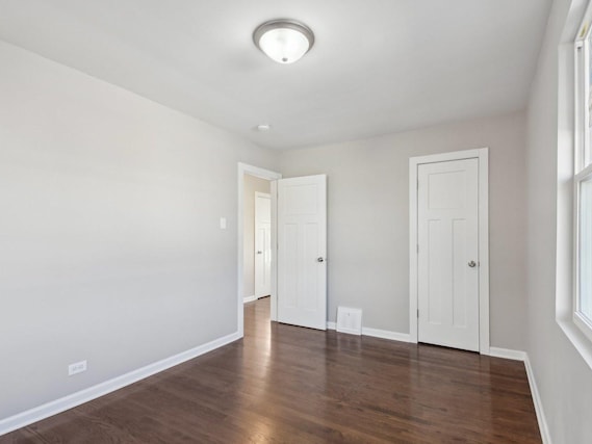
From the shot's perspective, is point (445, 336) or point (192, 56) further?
point (445, 336)

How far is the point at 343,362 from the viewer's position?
3.20 meters

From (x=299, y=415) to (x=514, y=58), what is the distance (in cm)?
297

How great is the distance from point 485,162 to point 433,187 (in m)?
0.58

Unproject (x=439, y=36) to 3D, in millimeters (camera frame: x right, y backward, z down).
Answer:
(912, -1999, -1174)

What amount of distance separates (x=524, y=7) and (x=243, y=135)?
9.98 feet

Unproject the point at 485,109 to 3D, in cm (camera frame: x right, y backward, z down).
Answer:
(190, -315, -113)

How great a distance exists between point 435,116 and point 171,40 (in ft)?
8.56

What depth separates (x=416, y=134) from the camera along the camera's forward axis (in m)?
3.77

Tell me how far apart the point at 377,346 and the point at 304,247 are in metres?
1.59

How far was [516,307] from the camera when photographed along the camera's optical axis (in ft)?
10.4

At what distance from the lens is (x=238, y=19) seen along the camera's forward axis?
6.20ft

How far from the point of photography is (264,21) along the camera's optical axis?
6.24 feet

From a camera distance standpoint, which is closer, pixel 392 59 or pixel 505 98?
pixel 392 59

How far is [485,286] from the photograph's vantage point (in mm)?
3314

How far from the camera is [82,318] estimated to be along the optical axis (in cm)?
255

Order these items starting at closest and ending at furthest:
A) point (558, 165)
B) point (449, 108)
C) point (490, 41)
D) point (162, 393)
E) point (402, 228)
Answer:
point (558, 165)
point (490, 41)
point (162, 393)
point (449, 108)
point (402, 228)

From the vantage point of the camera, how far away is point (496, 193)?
3.30 m

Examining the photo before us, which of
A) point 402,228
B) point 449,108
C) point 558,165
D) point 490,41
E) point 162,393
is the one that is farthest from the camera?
point 402,228

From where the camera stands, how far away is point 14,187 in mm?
2227

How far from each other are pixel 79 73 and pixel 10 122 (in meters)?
0.63

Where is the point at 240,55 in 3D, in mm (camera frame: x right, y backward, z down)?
(-384, -2268, -1168)

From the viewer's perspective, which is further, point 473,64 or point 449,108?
point 449,108
